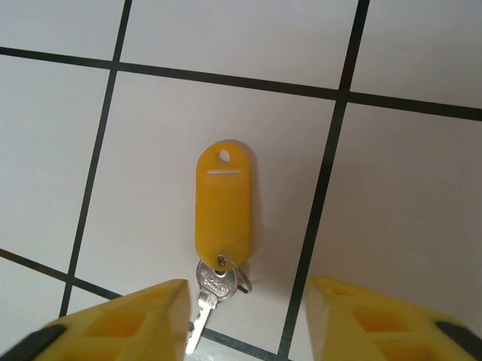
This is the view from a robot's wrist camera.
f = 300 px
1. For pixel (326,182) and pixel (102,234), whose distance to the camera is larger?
pixel (102,234)
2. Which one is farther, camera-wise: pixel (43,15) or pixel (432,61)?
pixel (43,15)
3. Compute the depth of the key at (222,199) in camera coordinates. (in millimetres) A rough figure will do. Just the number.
116
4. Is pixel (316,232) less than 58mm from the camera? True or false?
false
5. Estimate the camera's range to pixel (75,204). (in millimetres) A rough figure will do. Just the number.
137
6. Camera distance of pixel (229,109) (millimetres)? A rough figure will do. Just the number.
118
